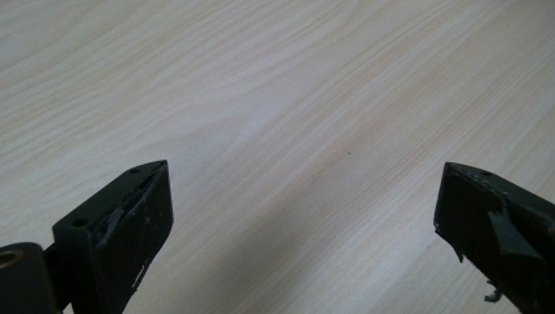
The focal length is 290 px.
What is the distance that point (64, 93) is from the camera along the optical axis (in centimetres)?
17.7

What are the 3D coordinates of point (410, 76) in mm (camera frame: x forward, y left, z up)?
(212, -99, 61)

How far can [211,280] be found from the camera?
0.495 feet

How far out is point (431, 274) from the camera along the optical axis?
164 mm

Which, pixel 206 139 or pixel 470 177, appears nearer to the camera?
pixel 470 177

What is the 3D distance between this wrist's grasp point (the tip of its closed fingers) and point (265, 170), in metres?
0.064

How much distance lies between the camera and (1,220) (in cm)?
15.0

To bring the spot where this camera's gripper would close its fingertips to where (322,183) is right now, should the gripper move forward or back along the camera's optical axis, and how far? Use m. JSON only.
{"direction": "forward", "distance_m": 0.062}

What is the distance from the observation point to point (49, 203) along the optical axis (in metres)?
0.155

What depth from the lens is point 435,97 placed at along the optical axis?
20.8cm

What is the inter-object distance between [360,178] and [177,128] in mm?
119

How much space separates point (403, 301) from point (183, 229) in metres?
0.129

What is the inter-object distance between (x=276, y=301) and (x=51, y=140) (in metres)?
0.160

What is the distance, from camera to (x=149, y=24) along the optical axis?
0.202 metres

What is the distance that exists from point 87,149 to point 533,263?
0.201 m

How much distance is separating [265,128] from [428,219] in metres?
0.117

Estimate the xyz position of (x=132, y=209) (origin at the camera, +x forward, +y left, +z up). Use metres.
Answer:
(0.069, 0.035, -0.013)

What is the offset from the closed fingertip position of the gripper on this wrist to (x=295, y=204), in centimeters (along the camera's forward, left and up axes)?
(5.6, -0.1, -2.1)

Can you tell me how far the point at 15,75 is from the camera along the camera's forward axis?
6.99 inches

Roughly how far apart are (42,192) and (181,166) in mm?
76

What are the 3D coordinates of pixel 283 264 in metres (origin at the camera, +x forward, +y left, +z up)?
(0.157, -0.003, -0.060)

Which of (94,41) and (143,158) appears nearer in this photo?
(143,158)

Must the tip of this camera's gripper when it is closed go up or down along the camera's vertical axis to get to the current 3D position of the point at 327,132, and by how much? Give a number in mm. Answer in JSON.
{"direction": "up", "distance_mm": 24}

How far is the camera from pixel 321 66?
20.6 cm

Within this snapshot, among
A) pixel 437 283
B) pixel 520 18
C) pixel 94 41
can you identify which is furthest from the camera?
pixel 520 18

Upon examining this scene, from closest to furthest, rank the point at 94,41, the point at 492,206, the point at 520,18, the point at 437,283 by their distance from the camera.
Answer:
the point at 492,206, the point at 437,283, the point at 94,41, the point at 520,18

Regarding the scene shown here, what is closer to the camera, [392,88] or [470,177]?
[470,177]
